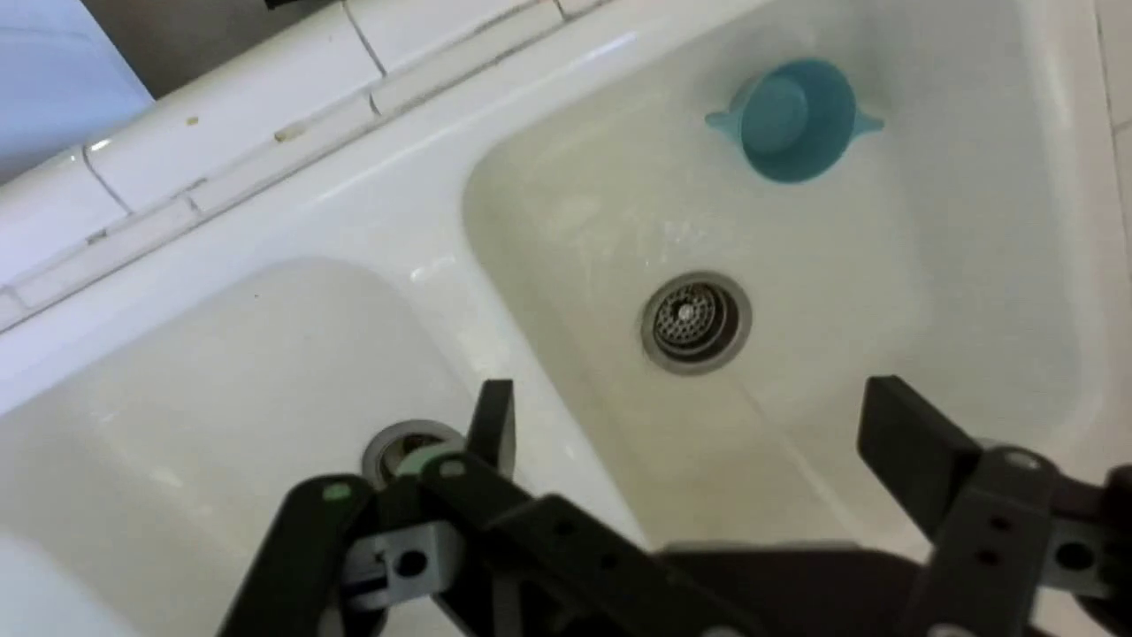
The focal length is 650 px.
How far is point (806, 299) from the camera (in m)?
0.630
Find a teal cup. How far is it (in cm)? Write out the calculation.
Position in the image: (791, 123)
Opposite edges: (759, 79), (829, 167)
Apparent size = √((829 - 759)² + (167 - 79)²) = 112 px
Physical size ≈ 9.1 cm
Distance from the camera = focal length · physical size / apparent size = 650 · 9.1 / 112 = 52.8 cm
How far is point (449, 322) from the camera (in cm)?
40.9
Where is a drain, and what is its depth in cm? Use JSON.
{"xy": [696, 323], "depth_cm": 63.0}
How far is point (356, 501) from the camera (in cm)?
10.5
